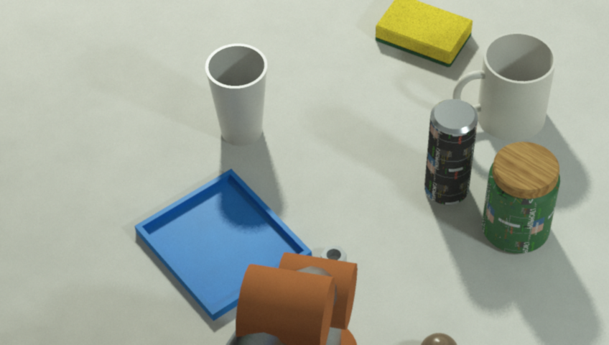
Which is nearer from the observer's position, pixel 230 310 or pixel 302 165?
pixel 230 310

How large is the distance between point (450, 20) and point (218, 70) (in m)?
0.331

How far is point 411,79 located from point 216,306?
1.393ft

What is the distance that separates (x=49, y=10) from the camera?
176.6 centimetres

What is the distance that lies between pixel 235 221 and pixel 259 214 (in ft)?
0.095

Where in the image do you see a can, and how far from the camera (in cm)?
(450, 151), 146.1 cm

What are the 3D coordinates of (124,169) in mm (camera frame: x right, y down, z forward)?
(-218, -4, 1585)

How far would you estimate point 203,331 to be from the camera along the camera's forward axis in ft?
4.706

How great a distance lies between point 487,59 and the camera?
1.580m

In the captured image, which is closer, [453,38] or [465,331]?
[465,331]

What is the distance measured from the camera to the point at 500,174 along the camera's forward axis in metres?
1.420

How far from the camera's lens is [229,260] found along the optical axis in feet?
4.893

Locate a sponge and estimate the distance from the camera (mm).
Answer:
[424,31], 1688 mm

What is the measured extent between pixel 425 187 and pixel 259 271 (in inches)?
19.12

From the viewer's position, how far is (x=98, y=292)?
4.824 ft

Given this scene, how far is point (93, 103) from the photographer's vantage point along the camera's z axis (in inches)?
65.18

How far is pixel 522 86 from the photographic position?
152.8 cm

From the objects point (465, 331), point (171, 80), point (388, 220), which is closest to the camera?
point (465, 331)

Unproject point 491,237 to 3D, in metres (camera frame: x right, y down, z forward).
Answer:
(0.213, 0.074, 1.489)
